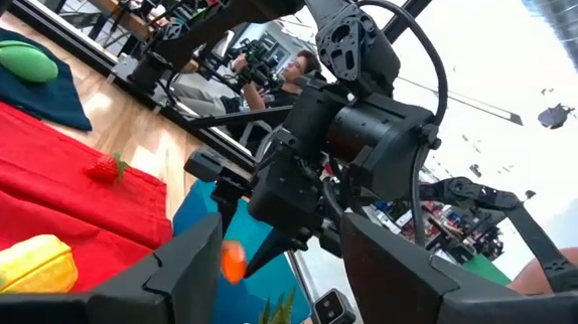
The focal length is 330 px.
[request] Passing an item from the spot of the orange toy fruit at 234,257 to the spot of the strawberry at 105,171, which image direction does it move: right or left?
[1] right [2] left
[reply] [2]
[request] If the strawberry at 105,171 is towed to the right on screen, is it being pulled toward the orange toy fruit at 234,257?
[1] no [2] yes
[reply] [2]
[request] Of the two upright gridlines in a rule-of-thirds overlay, which one, right or left, is closer to the red cloth at 15,191?
[1] left [2] right
[reply] [1]
[request] Suppose the image is a map with north at the bottom. Is the strawberry at 105,171 north of the orange toy fruit at 234,257?
[1] no [2] yes
[reply] [1]
